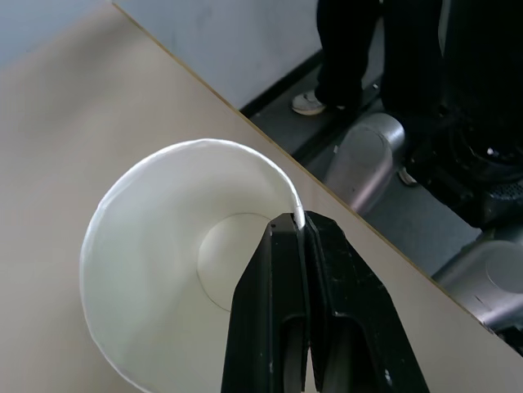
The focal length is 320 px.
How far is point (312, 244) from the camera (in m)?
0.075
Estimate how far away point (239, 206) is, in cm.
14.8
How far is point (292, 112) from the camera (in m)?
1.166
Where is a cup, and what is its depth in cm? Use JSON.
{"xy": [173, 237], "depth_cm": 13.8}
